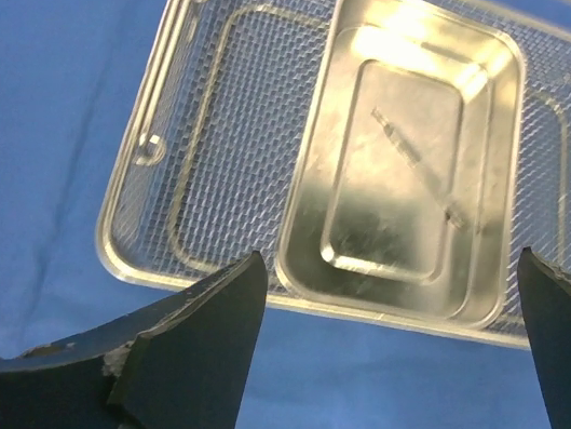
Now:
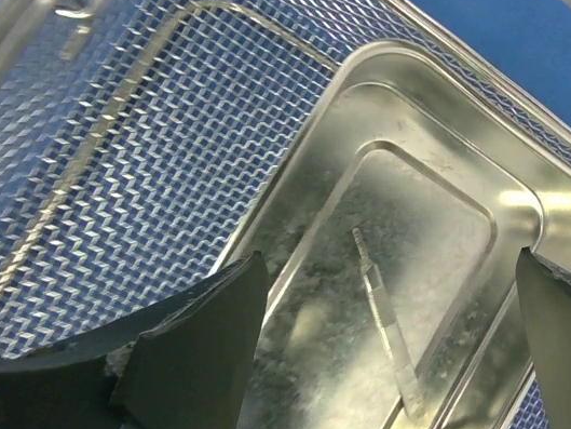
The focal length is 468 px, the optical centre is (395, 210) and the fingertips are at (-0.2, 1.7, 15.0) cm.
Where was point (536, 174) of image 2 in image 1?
[472, 45]
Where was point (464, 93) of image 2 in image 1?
[408, 2]
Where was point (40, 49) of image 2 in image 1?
[185, 27]
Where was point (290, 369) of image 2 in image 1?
[366, 204]
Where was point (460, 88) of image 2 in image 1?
out of view
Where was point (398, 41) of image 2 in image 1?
out of view
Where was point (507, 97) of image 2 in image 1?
out of view
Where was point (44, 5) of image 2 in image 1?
[187, 0]
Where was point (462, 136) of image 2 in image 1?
[418, 39]
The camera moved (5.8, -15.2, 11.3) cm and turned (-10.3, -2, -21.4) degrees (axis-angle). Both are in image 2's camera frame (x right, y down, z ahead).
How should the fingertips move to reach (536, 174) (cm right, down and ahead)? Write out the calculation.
Same point in image 1: (472, 45)
Lens distortion: small
Without the rotation = (472, 45) rotated by (10.3, 2, 21.4) degrees = (572, -9)
Parallax in y = -9 - 174 = -183 px
Pixels from centre = -9 - 210 = -219 px
Depth = (focal length * move down - pixels from centre * move ahead) / parallax = (468 * (-15.2) - (-219) * 11.3) / (-183) = (-7113.6 - (-2474.7)) / (-183) = -4638.9 / (-183) = 25.3 cm
Right of the camera = (x - centre x) * depth / focal length = (536 - 395) * 25.3 / 468 = 7.6 cm
Down from the camera = (y - centre y) * depth / focal length = (174 - 210) * 25.3 / 468 = -1.9 cm
Offset = (right, down, depth) - fingertips = (7.6, -1.9, 25.3) - (-0.2, 1.7, 15.0) = (7.8, -3.6, 10.3) cm
Would closing now pinch that exact spot? no
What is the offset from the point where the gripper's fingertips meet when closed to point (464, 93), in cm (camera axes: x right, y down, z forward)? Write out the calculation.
Same point in image 1: (408, 2)
Lens distortion: small
Without the rotation = (408, 2) rotated by (10.3, 2, 21.4) degrees = (526, -83)
Parallax in y = -83 - 93 = -176 px
Pixels from centre = -83 - 210 = -293 px
Depth = (focal length * move down - pixels from centre * move ahead) / parallax = (468 * (-15.2) - (-293) * 11.3) / (-176) = (-7113.6 - (-3310.9)) / (-176) = -3802.7 / (-176) = 21.6 cm
Right of the camera = (x - centre x) * depth / focal length = (464 - 395) * 21.6 / 468 = 3.2 cm
Down from the camera = (y - centre y) * depth / focal length = (93 - 210) * 21.6 / 468 = -5.4 cm
Offset = (right, down, depth) - fingertips = (3.2, -5.4, 21.6) - (-0.2, 1.7, 15.0) = (3.4, -7.1, 6.6) cm
Would closing now pinch that exact spot? no
